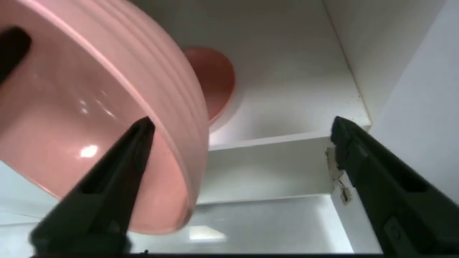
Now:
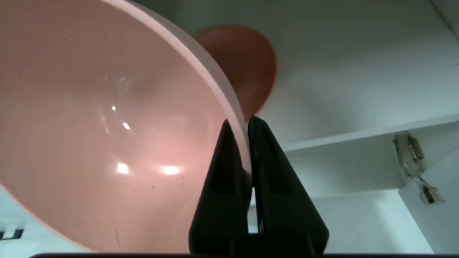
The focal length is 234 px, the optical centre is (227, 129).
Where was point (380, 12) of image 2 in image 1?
[309, 55]
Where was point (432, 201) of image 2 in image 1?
[346, 199]
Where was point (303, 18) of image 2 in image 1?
[259, 51]
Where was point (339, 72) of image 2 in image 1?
[277, 93]
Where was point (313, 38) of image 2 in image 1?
[263, 66]
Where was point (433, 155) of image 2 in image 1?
hidden
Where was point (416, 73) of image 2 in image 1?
[324, 99]
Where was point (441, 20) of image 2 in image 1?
[343, 66]
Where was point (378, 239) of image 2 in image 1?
[314, 238]
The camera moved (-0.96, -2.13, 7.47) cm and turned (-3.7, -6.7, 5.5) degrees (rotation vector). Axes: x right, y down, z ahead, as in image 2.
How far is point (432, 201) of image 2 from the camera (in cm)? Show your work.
In image 1: (346, 199)
Lens distortion: small
Corrected for the turn = (346, 199) rotated by (3.7, 6.7, -5.5) degrees = (386, 174)
Disparity in x = 386 - 432 = -46 px
Pixels from centre = 386 - 227 = 159 px
Depth = (focal length * move right - pixels from centre * move ahead) / disparity = (234 * (-0.96) - 159 * 7.47) / (-46) = (-224.64 - 1187.73) / (-46) = -1412.37 / (-46) = 30.7 cm
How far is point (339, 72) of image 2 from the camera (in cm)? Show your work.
In image 1: (277, 93)
Lens distortion: small
Corrected for the turn = (277, 93) rotated by (3.7, 6.7, -5.5) degrees = (303, 70)
Disparity in x = 303 - 339 = -36 px
Pixels from centre = 303 - 227 = 76 px
Depth = (focal length * move right - pixels from centre * move ahead) / disparity = (234 * (-0.96) - 76 * 7.47) / (-36) = (-224.64 - 567.72) / (-36) = -792.36 / (-36) = 22.0 cm
